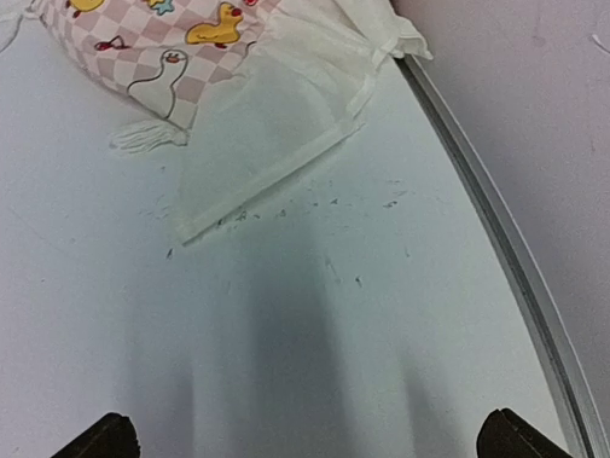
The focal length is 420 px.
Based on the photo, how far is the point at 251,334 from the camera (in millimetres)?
178

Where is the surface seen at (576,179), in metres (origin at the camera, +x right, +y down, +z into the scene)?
(0.147, -0.027, 0.191)

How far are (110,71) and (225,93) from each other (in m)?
0.083

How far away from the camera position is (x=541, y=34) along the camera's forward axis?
195mm

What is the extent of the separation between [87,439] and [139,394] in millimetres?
87

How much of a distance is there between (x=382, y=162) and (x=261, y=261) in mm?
95

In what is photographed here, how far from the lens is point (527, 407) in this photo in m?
0.163

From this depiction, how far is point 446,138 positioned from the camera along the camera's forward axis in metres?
0.258

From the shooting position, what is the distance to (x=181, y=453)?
5.75 inches

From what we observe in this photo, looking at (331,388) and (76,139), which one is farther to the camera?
(76,139)

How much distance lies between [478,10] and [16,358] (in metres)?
0.350

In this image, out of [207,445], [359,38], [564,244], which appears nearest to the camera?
[207,445]

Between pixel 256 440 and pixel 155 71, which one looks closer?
pixel 256 440

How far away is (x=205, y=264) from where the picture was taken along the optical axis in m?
0.195

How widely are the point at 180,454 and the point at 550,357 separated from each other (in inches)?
7.12

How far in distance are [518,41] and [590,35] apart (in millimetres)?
60

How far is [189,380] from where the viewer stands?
164 mm

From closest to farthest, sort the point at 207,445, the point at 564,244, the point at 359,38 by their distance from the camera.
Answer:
the point at 207,445, the point at 564,244, the point at 359,38

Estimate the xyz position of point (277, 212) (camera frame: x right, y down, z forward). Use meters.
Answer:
(-0.014, -0.009, 0.215)

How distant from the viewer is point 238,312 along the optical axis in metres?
0.183

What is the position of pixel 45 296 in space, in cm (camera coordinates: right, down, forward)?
(-13.0, 3.4, 17.8)

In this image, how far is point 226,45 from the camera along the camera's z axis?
0.777 feet

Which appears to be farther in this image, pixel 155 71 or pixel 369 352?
pixel 155 71
